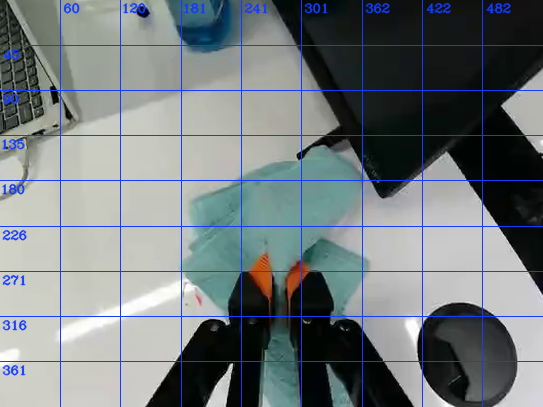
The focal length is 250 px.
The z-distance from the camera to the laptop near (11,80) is 32.3cm.
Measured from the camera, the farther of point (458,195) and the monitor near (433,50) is point (458,195).
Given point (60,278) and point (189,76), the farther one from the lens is point (189,76).
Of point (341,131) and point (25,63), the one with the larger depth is point (25,63).
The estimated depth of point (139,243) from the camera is 25.4cm.
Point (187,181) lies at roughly 27.6cm from the camera.
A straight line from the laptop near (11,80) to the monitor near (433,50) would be 46.4cm long.
